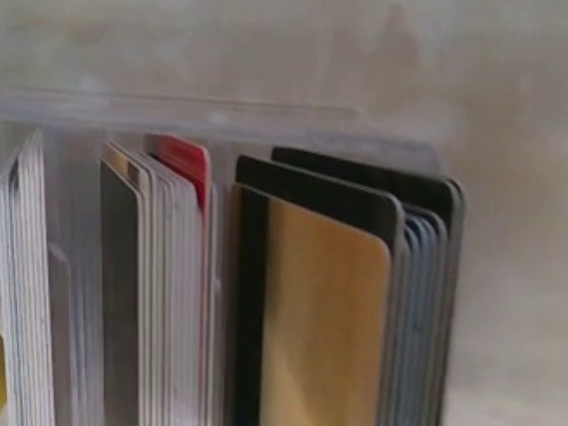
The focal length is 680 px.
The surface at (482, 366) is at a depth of 153 millimeters.
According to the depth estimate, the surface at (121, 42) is 167 millimeters from the camera.
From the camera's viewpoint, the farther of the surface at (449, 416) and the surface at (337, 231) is the surface at (449, 416).
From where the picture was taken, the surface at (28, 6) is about 173 millimeters away.
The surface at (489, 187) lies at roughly 148 millimeters from the camera.
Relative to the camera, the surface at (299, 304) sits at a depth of 99 millimeters.
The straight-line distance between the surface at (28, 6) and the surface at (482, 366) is 140 millimeters.
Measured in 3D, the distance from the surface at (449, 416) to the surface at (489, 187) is 55 millimeters.
